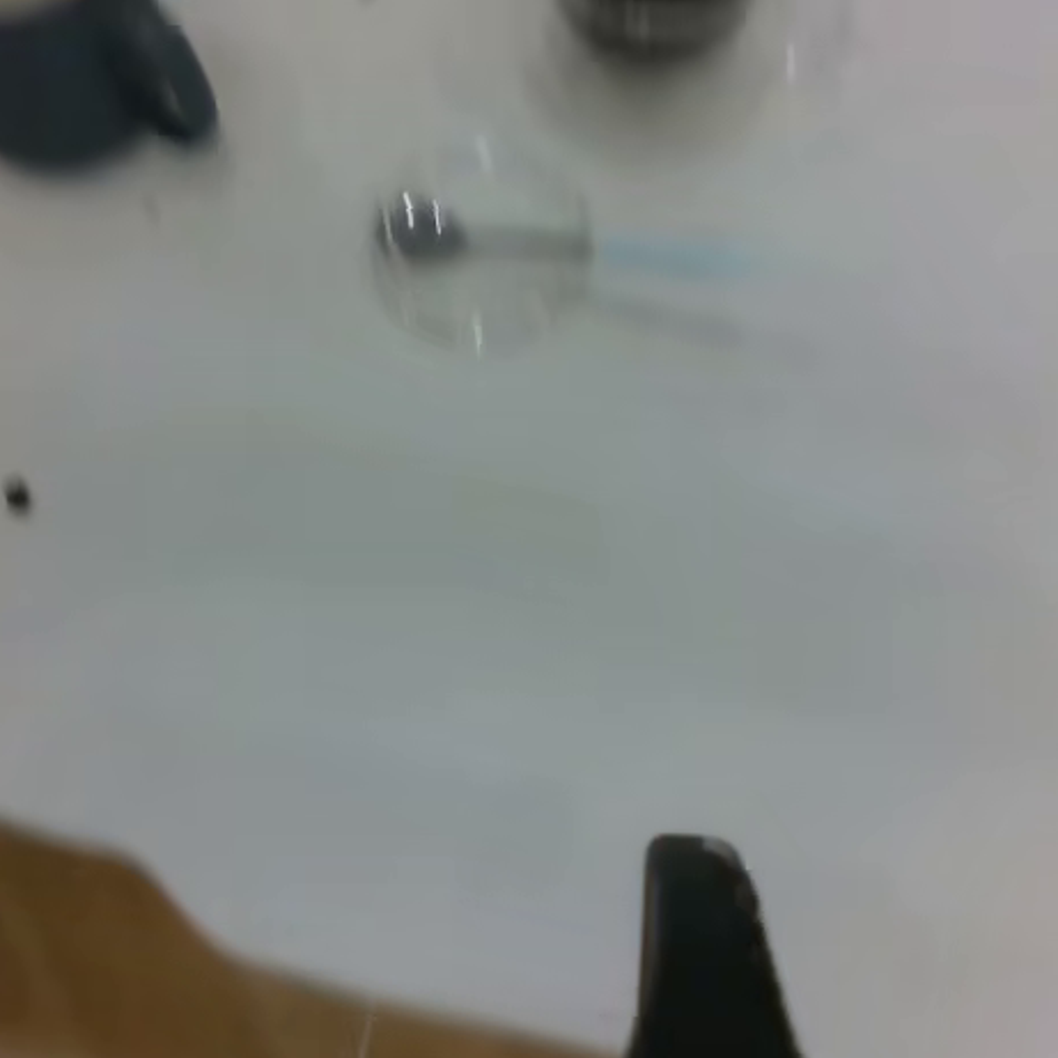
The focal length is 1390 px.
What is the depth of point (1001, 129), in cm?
55.1
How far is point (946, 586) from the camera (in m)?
0.484
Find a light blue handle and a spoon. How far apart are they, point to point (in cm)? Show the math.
Light blue handle: at (673, 258), depth ≈ 53.8 cm
Spoon: at (418, 230), depth ≈ 54.7 cm
Difference across the image ≈ 9.9 cm
Depth difference = 54.7 - 53.8 = 0.9 cm
Distance = √(difference across the image² + depth difference²) = √(9.9² + 0.9²) = 9.9 cm
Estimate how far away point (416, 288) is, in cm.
53.8
